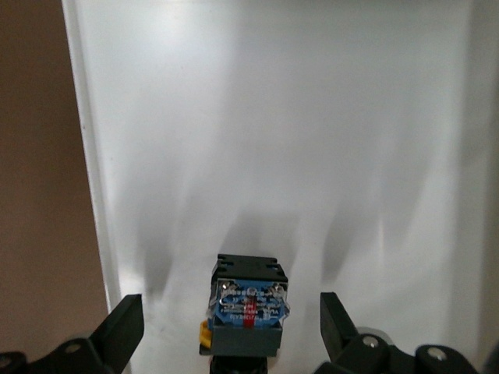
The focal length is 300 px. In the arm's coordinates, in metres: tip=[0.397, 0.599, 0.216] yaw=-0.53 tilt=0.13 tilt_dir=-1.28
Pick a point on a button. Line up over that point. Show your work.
Button: at (248, 305)
Going straight down, the gripper lands at: (231, 297)
Gap right in the image ≈ 0.007 m
Gap up in the image ≈ 0.012 m (measured in the arm's xy plane; from this camera angle, the point appears below the landing spot)
Image right, in the arm's axes = (cos(yaw), sin(yaw)) = (cos(-0.53), sin(-0.53)) = (0.863, -0.506)
Image up, in the arm's axes = (-sin(yaw), cos(yaw)) = (0.506, 0.863)
Move = gap right × image right + gap up × image up = 0.007 × (0.863, -0.506) + 0.012 × (0.506, 0.863) = (0.012, 0.007) m
New position = tip + move = (0.397, 0.599) + (0.012, 0.007) = (0.409, 0.606) m
Distance to move = √(0.012² + 0.007²) = 0.014 m
Lined up before moving (within 0.02 m)? 0.014 < 0.02, so yes
